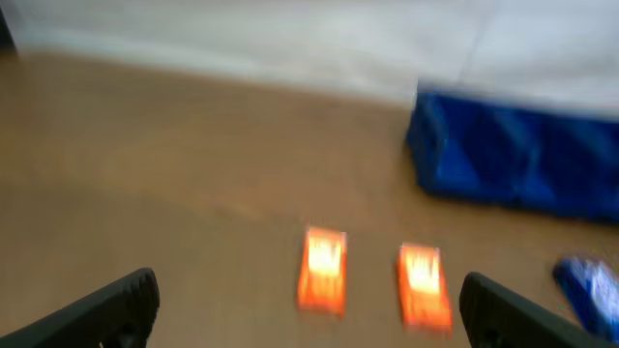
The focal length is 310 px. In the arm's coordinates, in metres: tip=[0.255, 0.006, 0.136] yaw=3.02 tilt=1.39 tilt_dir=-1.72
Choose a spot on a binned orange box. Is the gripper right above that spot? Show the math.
Binned orange box: at (323, 265)
Where the gripper would land: below the image
Error right in the image: about 0.029 m
Error up in the image: about 0.109 m
Image right, in the arm's axes = (cos(yaw), sin(yaw)) = (cos(3.02), sin(3.02)) = (-0.993, 0.121)
Image up, in the arm's axes = (-sin(yaw), cos(yaw)) = (-0.121, -0.993)
Move = error right * image right + error up * image up = 0.029 * (-0.993, 0.121) + 0.109 * (-0.121, -0.993) = (-0.042, -0.105) m
New position = tip + move = (0.255, 0.006) + (-0.042, -0.105) = (0.213, -0.099) m
Length of the move = sqrt((-0.042)^2 + (-0.105)^2) = 0.113 m
Lined up (within 0.02 m)? 0.113 >= 0.02, so no
